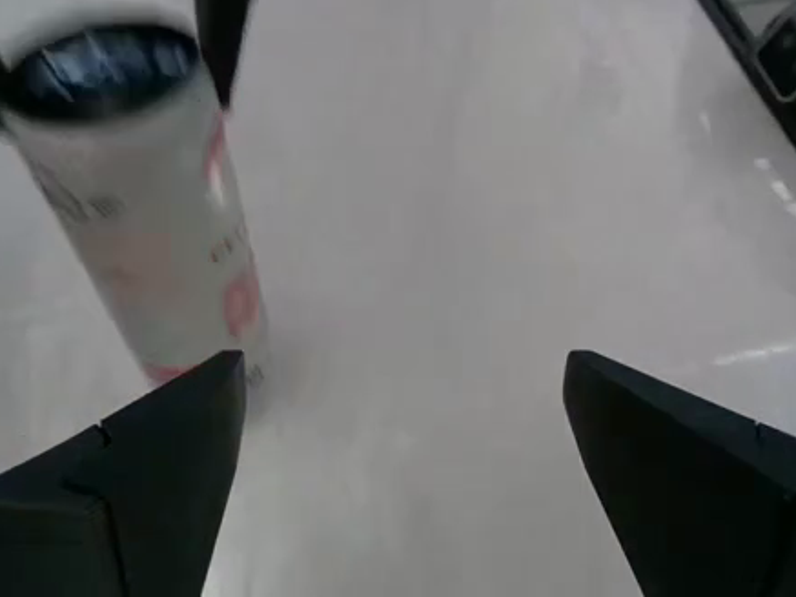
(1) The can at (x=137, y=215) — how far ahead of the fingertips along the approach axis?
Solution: 4.8 centimeters.
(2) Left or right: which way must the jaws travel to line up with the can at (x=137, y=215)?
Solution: Left.
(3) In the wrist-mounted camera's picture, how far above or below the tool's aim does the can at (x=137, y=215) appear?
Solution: Up 1.9 centimeters.
